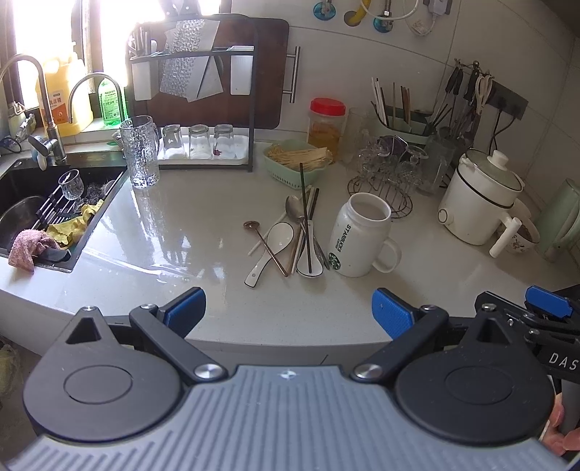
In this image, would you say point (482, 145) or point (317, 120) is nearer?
point (317, 120)

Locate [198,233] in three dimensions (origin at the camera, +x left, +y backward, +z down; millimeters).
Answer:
(170, -492, 9)

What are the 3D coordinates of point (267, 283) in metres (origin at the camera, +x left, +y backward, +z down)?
(0.035, -0.430, 0.089)

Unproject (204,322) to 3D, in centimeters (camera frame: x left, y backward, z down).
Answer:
(12.3, -36.4, 13.6)

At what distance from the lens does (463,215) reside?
1.739ft

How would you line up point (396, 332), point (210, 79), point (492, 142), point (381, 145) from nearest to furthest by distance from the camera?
point (396, 332), point (210, 79), point (381, 145), point (492, 142)

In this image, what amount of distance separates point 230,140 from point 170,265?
0.366 m

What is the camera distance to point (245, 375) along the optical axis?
57 mm

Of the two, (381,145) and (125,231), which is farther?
(381,145)

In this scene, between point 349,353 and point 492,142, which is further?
point 492,142

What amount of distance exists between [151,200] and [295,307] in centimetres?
39.0

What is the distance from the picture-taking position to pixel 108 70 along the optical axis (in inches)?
25.41

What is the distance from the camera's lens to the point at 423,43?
55.8 cm

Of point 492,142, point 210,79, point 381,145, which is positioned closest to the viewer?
point 210,79

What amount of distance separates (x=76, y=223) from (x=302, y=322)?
596mm

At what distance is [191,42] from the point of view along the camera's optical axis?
434 millimetres

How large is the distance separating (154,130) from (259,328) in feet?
1.582

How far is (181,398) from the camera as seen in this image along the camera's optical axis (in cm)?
4.7

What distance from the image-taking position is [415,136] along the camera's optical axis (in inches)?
25.36

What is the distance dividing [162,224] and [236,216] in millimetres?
151

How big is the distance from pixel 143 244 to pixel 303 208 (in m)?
0.329

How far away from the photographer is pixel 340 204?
60.4 centimetres

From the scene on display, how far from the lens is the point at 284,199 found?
1.946 ft
